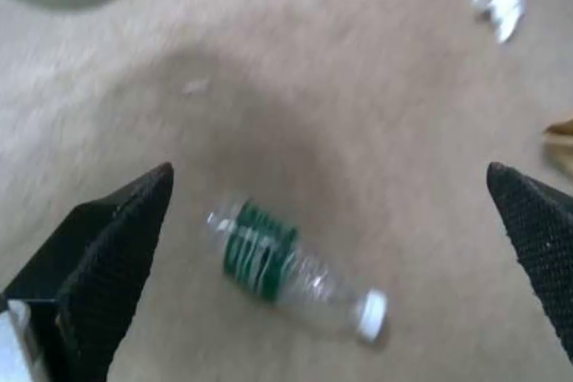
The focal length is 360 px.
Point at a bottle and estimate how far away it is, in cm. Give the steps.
Pixel: (289, 270)
Endpoints: (209, 215), (377, 338)
Size in pixels = √((377 - 209)² + (338 - 215)²) = 208 px
Physical size ≈ 20.5 cm
Distance from the camera = focal length × physical size / size in pixels = 360 × 20.5 / 208 = 35.5 cm
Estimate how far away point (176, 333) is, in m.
0.347
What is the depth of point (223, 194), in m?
0.427
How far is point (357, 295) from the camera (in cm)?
36.8
